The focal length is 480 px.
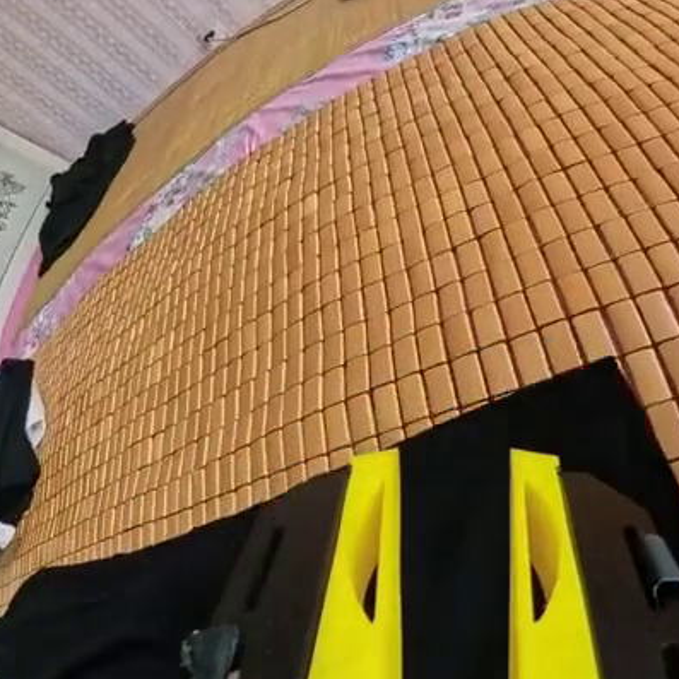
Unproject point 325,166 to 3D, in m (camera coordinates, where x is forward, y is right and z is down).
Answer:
(0.616, -0.024, -0.222)

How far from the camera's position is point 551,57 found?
0.478 meters

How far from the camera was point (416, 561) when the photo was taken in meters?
0.285

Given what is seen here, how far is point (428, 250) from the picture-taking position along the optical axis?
0.433 metres

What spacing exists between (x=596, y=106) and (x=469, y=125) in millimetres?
137

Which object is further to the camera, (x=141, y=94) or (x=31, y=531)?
(x=141, y=94)

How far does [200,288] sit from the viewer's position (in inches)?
26.11

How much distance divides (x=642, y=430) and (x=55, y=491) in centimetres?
83.1

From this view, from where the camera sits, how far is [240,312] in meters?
0.572

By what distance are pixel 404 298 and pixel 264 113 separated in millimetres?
625

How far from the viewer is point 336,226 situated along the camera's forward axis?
1.749 ft

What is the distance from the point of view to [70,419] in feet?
2.536

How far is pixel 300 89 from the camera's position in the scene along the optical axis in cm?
83.0

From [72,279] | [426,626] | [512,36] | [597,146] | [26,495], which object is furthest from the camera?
[72,279]

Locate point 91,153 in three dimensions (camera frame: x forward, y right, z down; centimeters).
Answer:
(158.0, -88.3, -67.4)

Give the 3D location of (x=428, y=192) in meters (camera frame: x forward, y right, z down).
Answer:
(0.470, 0.083, -0.148)

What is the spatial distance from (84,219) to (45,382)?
24.08 inches

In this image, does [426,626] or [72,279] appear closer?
[426,626]

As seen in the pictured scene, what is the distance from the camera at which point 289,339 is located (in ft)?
1.586

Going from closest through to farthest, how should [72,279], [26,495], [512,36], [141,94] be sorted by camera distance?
[512,36] < [26,495] < [72,279] < [141,94]

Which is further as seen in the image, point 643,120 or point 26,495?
point 26,495

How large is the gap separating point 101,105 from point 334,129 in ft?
4.898

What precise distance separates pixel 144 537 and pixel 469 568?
39.2cm
